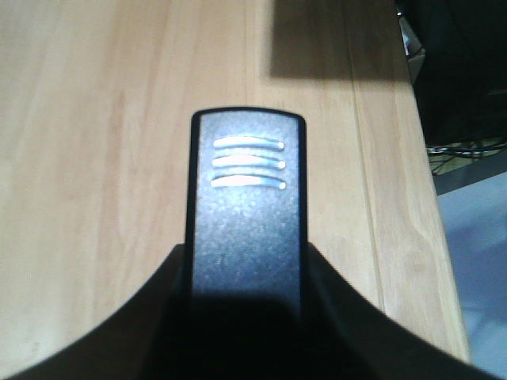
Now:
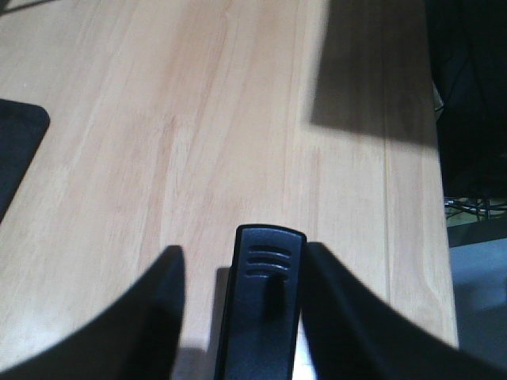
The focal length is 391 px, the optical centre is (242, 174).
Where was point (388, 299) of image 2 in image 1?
[374, 249]
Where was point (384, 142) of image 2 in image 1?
[352, 85]
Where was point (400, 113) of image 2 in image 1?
[366, 52]
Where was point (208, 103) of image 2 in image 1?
[158, 72]
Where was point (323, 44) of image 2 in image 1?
out of view
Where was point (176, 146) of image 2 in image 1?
[127, 123]
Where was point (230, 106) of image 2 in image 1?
[182, 72]
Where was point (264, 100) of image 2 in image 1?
[218, 60]
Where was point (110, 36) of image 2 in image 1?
[46, 19]
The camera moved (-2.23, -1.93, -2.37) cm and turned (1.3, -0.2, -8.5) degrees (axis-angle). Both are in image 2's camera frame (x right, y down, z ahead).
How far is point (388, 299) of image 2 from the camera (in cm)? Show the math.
Same point in image 1: (374, 249)
Lens distortion: small
With the camera's turn undone = (374, 249) rotated by (-1.3, 0.2, 8.5) degrees = (363, 277)
Parallax in x = 363 - 388 = -25 px
Pixels from centre = 363 - 242 = 121 px
Depth = (focal length * move right - pixels from centre * move ahead) / parallax = (391 * (-2.23) - 121 * (-2.37)) / (-25) = (-871.93 - (-286.77)) / (-25) = -585.16 / (-25) = 23.4 cm
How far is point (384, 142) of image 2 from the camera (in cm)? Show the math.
Same point in image 1: (352, 85)
Lens distortion: small
With the camera's turn undone = (352, 85) rotated by (-1.3, 0.2, 8.5) degrees = (364, 111)
Parallax in y = 111 - 142 = -31 px
Pixels from centre = 111 - 174 = -63 px
Depth = (focal length * move down - pixels from centre * move ahead) / parallax = (391 * (-1.93) - (-63) * (-2.37)) / (-31) = (-754.63 - 149.31) / (-31) = -903.94 / (-31) = 29.2 cm
